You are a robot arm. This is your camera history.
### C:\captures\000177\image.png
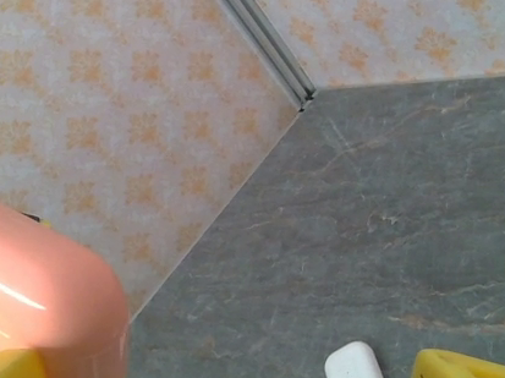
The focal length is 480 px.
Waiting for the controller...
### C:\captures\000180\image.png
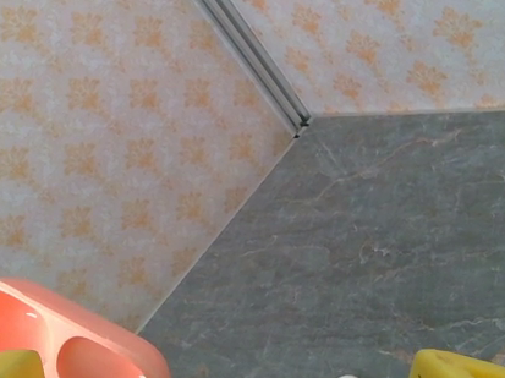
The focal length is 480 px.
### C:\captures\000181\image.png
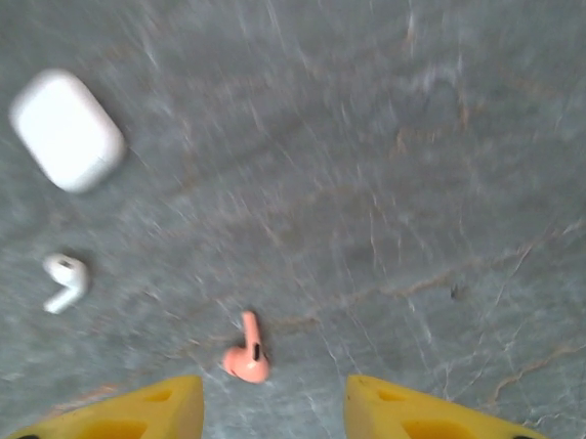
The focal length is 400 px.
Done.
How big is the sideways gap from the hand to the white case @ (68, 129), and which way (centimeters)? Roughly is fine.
10 cm to the left

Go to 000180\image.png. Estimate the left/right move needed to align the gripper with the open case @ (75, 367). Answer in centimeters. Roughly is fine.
4 cm to the left

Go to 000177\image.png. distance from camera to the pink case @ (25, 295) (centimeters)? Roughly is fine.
approx. 9 cm

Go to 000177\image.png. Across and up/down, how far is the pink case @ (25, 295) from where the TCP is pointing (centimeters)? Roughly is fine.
4 cm to the left and 2 cm up

